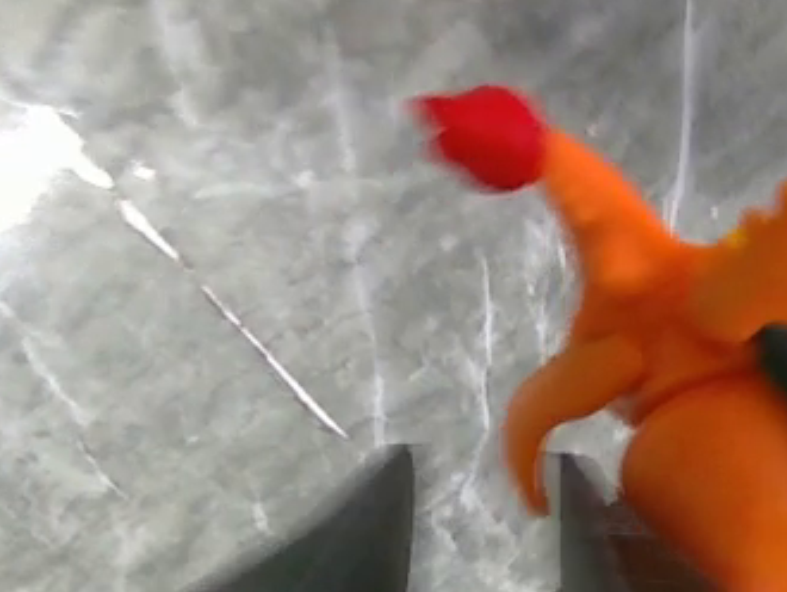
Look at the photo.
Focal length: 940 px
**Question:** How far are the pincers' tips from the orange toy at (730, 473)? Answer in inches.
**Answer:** ~1.7in

